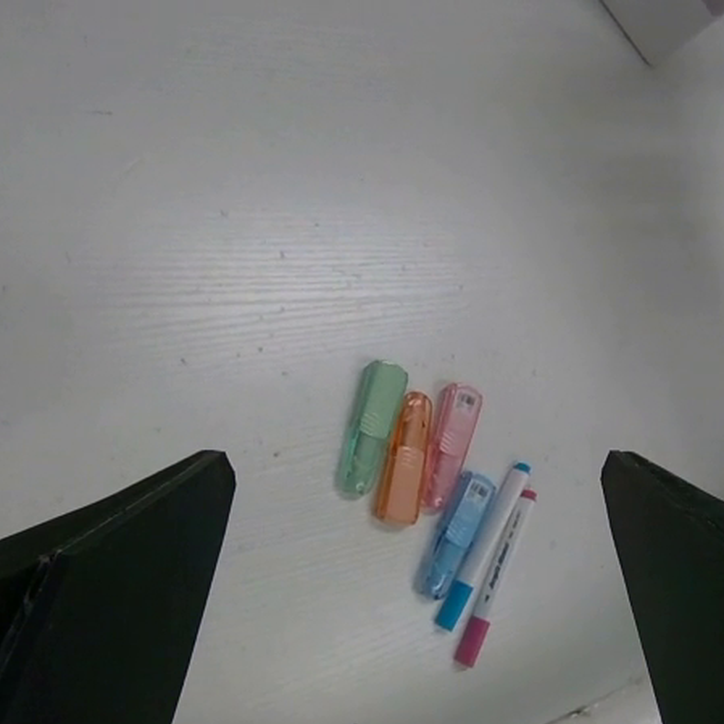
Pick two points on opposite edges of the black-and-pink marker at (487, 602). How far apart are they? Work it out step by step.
Physical size ≈ 12.3 cm
Endpoints: (463, 665), (530, 490)
Apparent size = √((530 - 463)² + (665 - 490)²) = 187 px
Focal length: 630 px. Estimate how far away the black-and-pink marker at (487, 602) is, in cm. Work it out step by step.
Distance = focal length × physical size / apparent size = 630 × 12.3 / 187 = 41.4 cm
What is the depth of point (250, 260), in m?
0.378
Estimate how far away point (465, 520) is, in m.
0.408
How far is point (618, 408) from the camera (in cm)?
49.6
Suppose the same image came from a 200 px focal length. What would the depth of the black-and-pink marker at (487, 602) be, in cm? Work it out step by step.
Distance = focal length × physical size / apparent size = 200 × 12.3 / 187 = 13.2 cm
